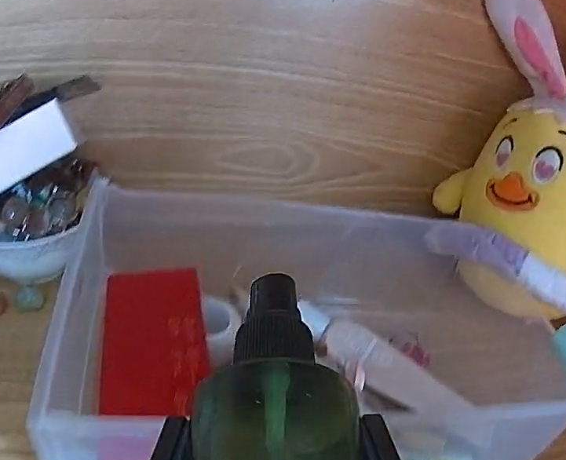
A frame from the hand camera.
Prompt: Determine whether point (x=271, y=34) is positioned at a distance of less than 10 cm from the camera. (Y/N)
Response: N

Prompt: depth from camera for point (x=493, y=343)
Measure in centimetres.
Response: 32.8 cm

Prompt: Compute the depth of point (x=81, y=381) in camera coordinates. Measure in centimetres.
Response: 19.3 cm

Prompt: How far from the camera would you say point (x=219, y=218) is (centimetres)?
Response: 28.4 cm

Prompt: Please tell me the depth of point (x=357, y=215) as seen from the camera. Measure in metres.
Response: 0.299 m

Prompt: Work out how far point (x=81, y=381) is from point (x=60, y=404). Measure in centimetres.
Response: 4.0 cm

